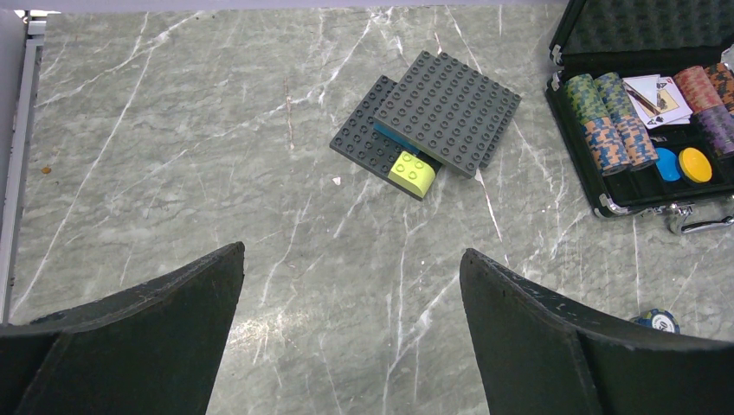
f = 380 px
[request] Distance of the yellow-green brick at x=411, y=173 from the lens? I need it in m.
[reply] Roughly 0.423 m from the viewpoint.
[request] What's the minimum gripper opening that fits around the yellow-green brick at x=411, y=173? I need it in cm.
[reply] I'd put it at 4.8 cm.
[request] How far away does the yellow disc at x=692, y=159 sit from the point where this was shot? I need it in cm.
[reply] Roughly 49.8 cm from the viewpoint.
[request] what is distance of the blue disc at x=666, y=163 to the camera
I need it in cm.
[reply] Somewhere near 49.9 cm.
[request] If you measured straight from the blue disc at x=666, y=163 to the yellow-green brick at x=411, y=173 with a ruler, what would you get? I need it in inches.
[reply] That's roughly 14.3 in.
